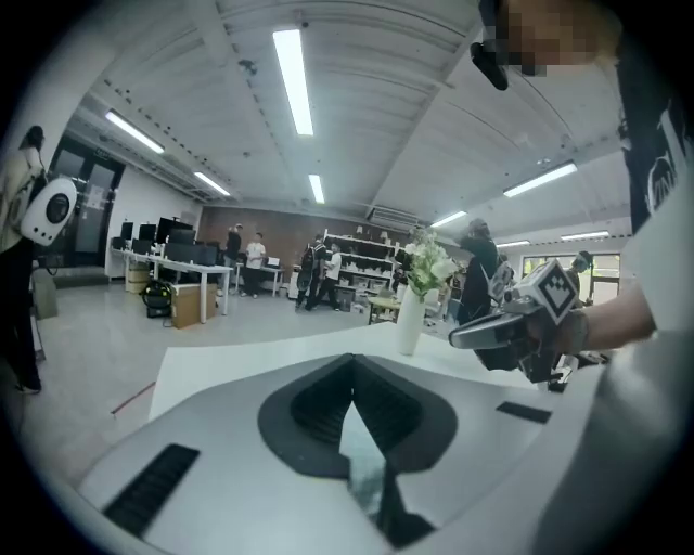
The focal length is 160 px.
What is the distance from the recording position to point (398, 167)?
250.4 centimetres

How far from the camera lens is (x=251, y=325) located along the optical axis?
2.183m

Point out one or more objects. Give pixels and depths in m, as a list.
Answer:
- vase [408,324]: 0.432 m

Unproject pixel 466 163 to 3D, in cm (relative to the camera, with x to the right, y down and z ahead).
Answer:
(179.1, -176.6, 193.2)

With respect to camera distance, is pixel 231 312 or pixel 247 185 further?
pixel 247 185

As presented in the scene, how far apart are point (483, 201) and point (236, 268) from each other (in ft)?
20.121

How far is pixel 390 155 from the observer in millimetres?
2244

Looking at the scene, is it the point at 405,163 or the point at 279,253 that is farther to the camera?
the point at 279,253

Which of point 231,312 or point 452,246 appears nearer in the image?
point 231,312

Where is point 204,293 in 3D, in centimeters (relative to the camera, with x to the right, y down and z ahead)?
(-195.4, 22.3, 174.7)

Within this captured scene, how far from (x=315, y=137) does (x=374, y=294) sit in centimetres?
372.5

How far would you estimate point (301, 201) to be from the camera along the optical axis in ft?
14.440

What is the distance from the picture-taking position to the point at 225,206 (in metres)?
4.279

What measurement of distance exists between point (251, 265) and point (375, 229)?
343.5 centimetres

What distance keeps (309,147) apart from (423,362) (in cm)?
315.3

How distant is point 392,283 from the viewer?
4439 millimetres

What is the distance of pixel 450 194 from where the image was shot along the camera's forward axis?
2935 millimetres

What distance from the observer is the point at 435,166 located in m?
2.242
